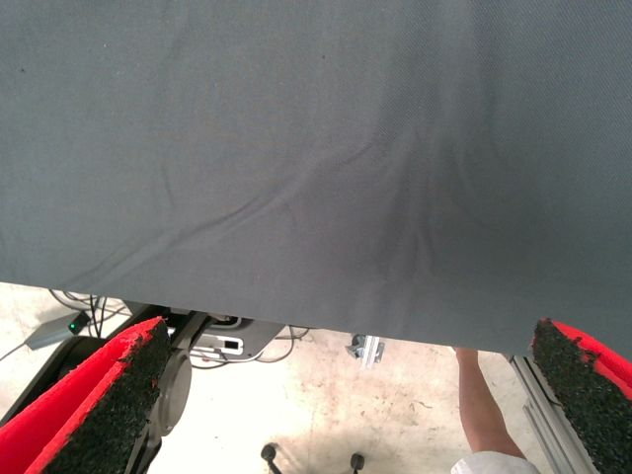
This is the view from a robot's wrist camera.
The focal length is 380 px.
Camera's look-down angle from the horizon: 62°
